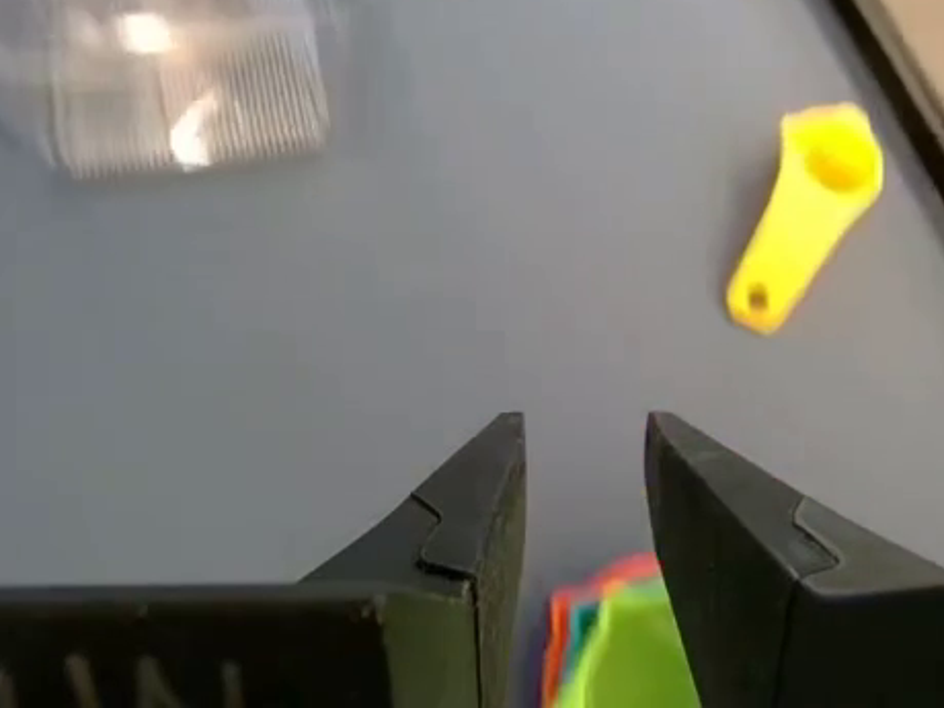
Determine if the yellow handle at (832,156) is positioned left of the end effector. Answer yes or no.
No
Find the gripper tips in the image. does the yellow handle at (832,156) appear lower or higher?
Higher
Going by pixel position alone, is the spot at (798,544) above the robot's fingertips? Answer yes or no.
No
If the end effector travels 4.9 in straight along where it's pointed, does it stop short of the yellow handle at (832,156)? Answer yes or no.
Yes
